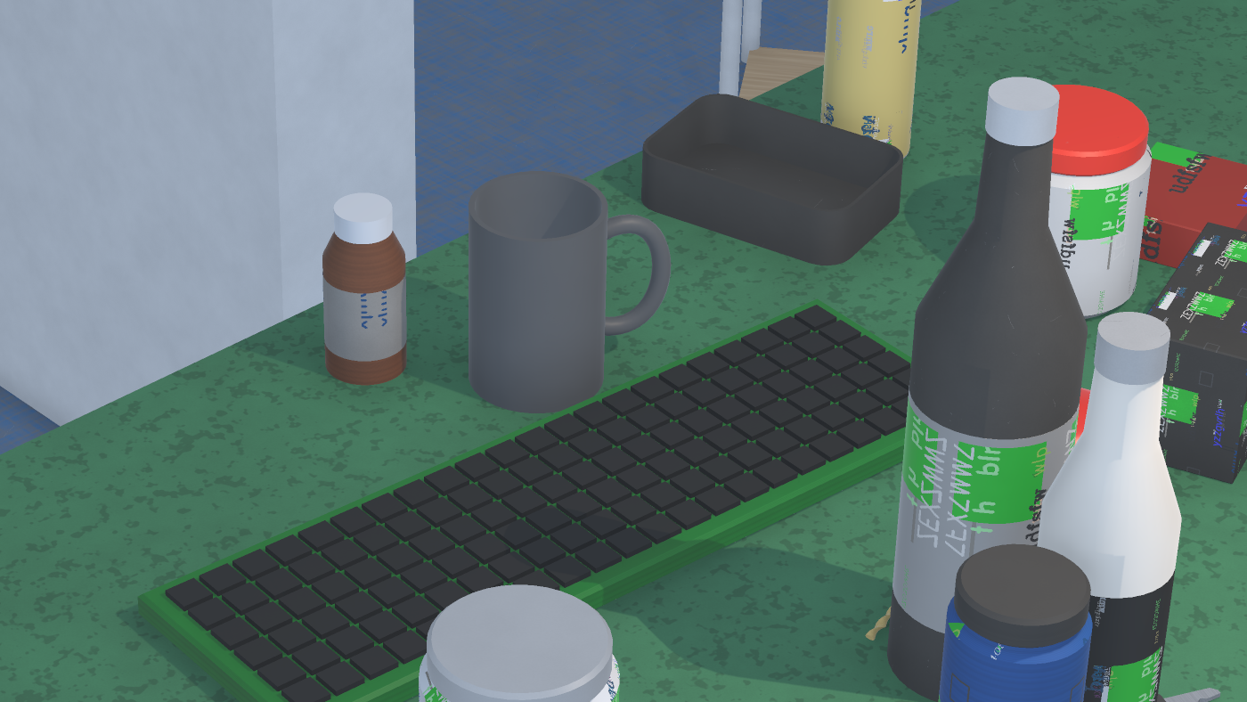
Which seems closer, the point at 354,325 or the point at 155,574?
the point at 155,574

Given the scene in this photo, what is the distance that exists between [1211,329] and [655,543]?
305 mm

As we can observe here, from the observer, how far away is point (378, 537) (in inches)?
64.92

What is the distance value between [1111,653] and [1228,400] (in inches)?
10.75

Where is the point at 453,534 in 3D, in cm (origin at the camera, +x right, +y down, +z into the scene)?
(-8.2, 8.9, 165.2)

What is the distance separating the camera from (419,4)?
3926 mm

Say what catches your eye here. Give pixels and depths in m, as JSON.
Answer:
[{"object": "tray", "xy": [771, 178], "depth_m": 1.977}]

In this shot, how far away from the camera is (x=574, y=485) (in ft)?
5.560

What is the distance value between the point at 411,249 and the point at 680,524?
1.282 metres

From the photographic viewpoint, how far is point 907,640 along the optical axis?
1578mm

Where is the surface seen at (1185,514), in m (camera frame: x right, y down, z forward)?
(0.281, 0.082, 1.711)

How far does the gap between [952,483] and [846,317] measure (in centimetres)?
32.7

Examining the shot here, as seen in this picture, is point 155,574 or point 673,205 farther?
point 673,205

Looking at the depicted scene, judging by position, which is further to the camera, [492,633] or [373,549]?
[373,549]

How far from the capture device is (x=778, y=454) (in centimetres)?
171.9

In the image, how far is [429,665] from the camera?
1435 millimetres

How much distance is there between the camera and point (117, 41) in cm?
286.4

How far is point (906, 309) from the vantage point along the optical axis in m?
1.866
